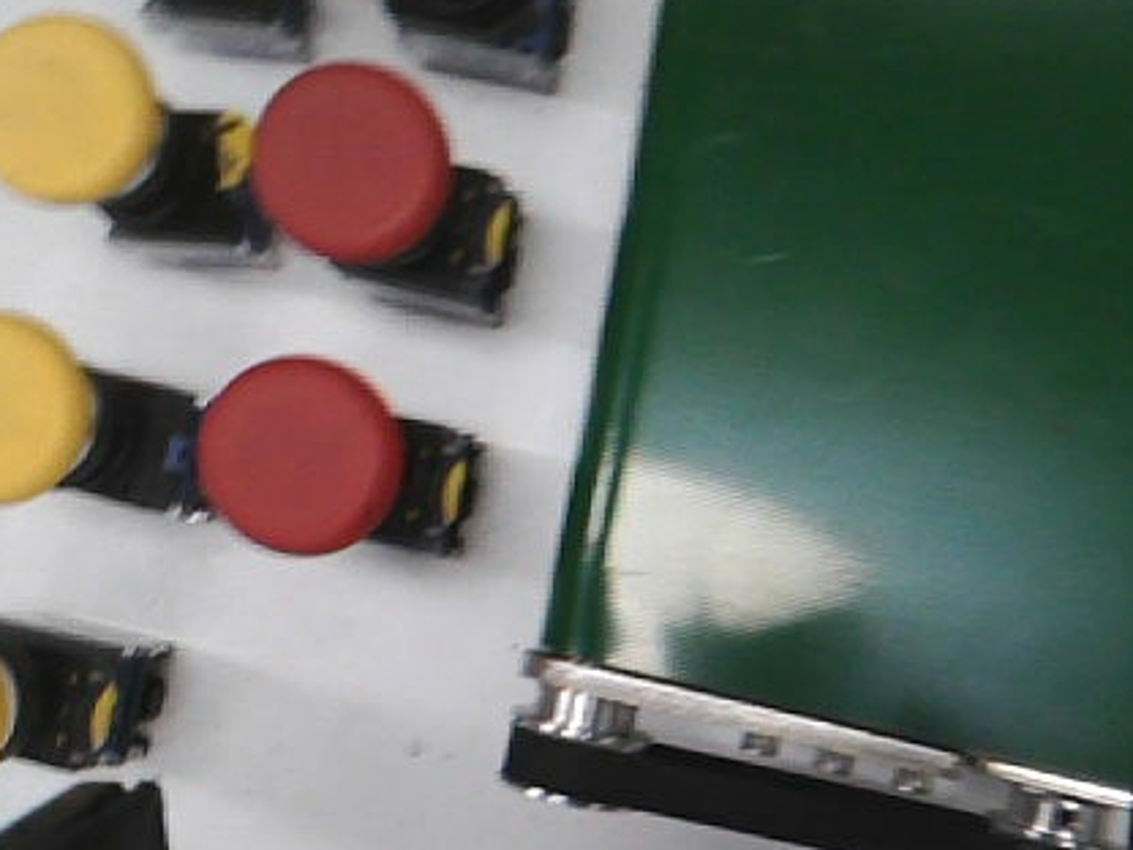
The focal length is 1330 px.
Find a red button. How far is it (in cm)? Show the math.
Location: (300, 439)
Edge pixels: (230, 384), (373, 527)
Apparent size = sqrt((373 - 230)^2 + (527 - 384)^2) = 202 px
Real size: about 3.7 cm
Depth = focal length * real size / apparent size = 1330 * 3.7 / 202 = 24.4 cm
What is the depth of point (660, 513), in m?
0.24
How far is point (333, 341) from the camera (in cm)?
32.3
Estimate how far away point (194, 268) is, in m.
0.33
